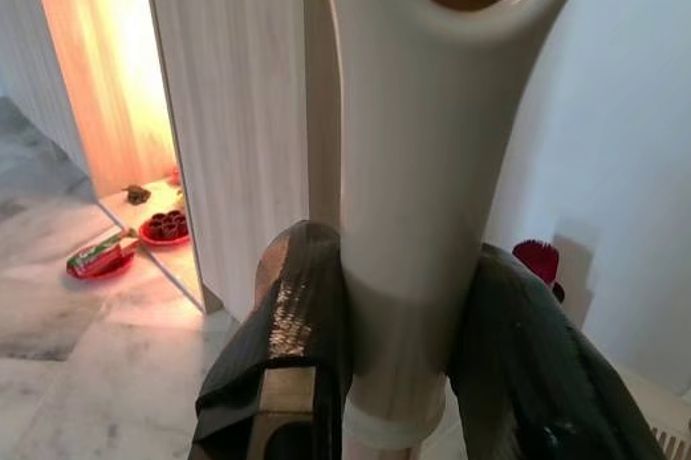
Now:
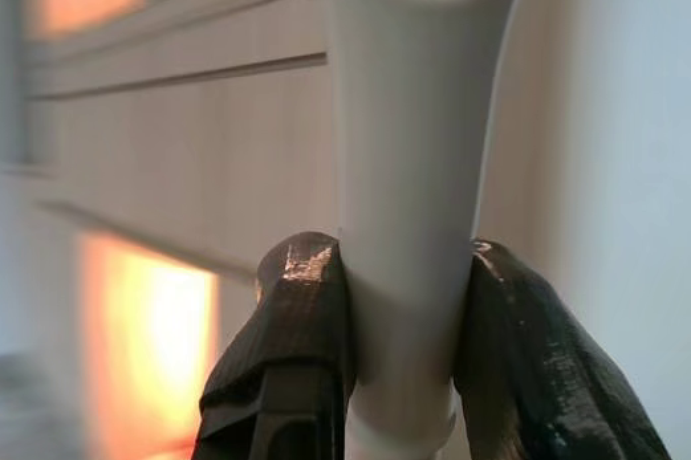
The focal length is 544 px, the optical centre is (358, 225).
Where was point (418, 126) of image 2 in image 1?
moved
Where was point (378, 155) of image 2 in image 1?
moved
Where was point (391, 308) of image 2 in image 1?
moved
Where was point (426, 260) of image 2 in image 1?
moved
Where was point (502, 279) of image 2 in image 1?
on the gripper
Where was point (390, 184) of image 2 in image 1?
moved
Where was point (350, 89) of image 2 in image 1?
moved
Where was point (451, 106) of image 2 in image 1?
moved
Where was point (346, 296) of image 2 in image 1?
on the gripper
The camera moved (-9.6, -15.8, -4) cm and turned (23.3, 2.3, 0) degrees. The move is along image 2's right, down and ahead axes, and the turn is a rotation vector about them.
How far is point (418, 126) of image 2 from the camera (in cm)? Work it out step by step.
In image 1: it moved, so can't triangulate
Estimated depth ≈ 6.6 cm
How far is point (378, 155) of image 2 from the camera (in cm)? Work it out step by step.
In image 1: it moved, so can't triangulate
Estimated depth ≈ 6.9 cm
